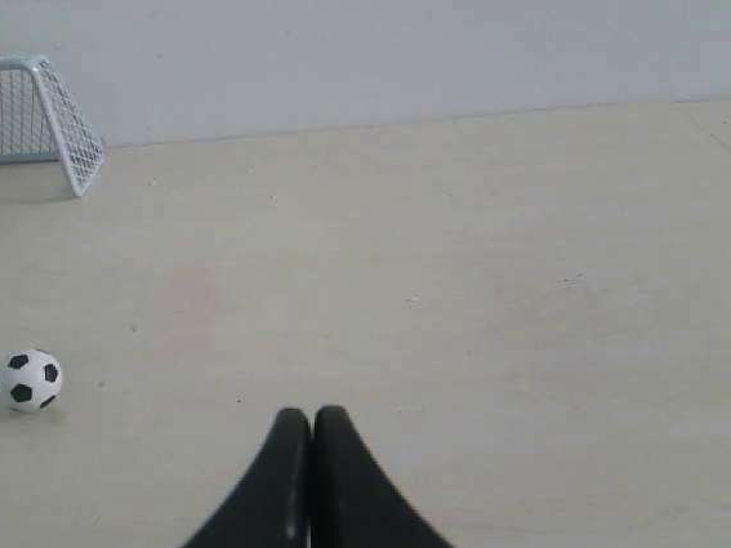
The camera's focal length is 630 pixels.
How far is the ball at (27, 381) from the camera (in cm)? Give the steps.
Real size ≈ 3.5 cm
Opposite edges: (27, 350), (27, 411)
Size in the image = 411 − 350 = 61 px
Depth = focal length × real size / size in the image = 630 × 3.5 / 61 = 36.1 cm
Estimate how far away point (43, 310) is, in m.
0.453
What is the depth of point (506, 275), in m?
0.443
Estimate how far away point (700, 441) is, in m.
0.321
